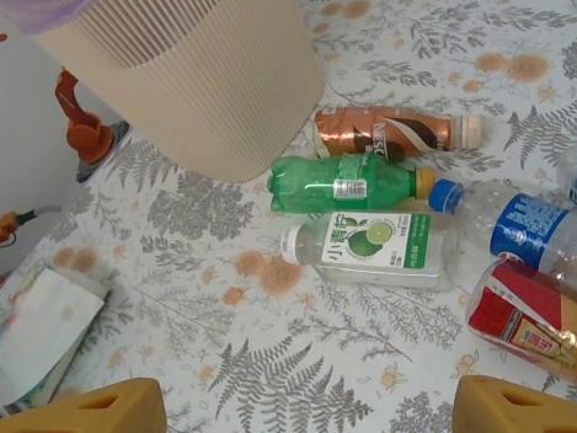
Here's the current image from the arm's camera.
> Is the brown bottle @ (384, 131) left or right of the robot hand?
right
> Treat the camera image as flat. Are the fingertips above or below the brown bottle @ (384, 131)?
below
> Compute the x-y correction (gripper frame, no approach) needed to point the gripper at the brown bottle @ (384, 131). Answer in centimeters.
right: 7.6 cm, down: 5.5 cm
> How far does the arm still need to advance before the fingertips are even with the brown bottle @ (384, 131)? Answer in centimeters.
roughly 39.7 cm
